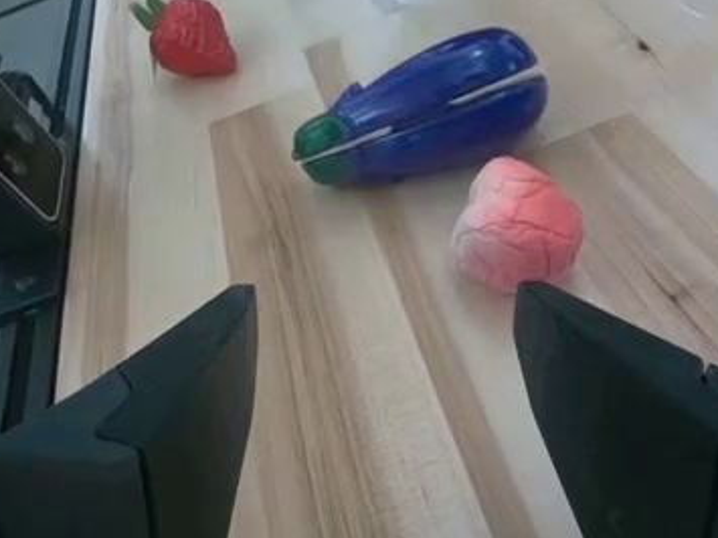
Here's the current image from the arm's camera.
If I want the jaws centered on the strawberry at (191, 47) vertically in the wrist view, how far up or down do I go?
up by 1.8cm
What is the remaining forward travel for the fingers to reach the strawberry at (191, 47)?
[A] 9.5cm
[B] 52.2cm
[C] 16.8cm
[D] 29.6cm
[C]
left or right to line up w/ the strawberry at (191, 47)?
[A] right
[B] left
[B]
